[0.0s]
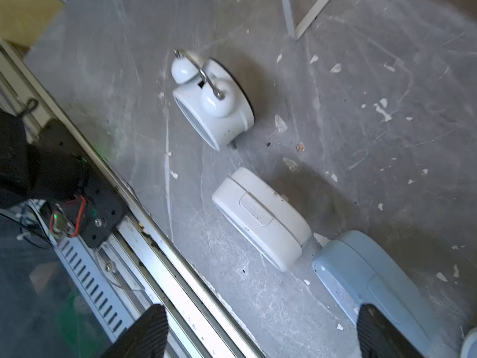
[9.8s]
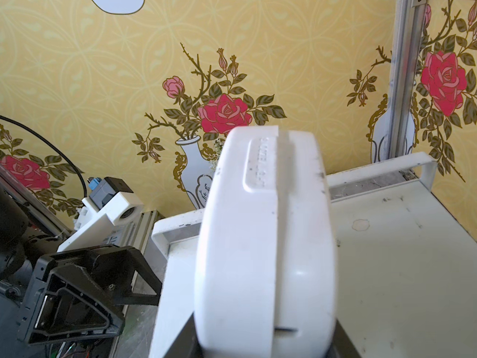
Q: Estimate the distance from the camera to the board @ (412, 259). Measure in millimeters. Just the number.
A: 141
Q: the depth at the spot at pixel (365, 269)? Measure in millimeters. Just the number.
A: 145
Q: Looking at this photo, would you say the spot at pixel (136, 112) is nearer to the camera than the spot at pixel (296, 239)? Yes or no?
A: No.
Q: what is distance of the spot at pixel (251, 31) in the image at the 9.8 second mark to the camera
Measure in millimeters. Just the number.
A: 526
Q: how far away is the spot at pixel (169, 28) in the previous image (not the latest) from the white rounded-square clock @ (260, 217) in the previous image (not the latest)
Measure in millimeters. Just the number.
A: 322
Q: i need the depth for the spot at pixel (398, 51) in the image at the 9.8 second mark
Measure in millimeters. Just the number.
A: 539
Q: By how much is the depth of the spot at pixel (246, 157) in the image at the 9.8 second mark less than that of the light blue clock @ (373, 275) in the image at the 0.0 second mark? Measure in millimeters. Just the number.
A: 80
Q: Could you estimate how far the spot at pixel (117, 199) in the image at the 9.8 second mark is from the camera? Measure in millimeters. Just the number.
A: 265
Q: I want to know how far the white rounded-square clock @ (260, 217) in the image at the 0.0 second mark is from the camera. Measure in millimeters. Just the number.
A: 198
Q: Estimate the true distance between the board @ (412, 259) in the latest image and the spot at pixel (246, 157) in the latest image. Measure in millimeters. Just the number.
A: 128
